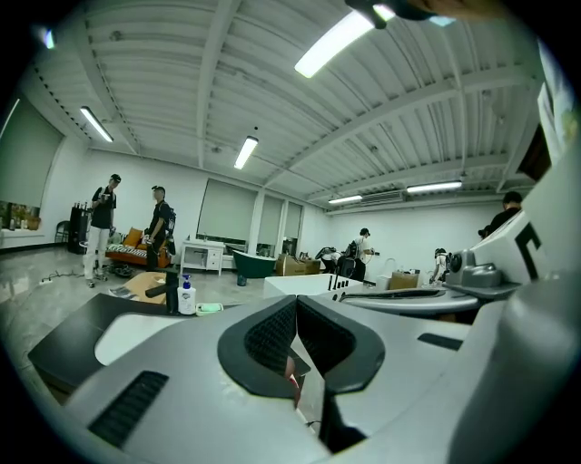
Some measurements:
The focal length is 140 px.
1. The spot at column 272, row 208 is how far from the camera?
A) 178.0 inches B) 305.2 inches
A
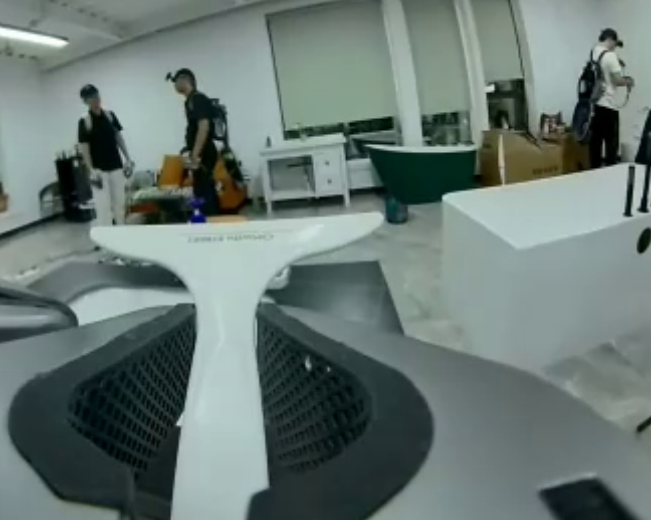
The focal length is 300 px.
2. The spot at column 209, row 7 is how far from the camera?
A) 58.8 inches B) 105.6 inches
B
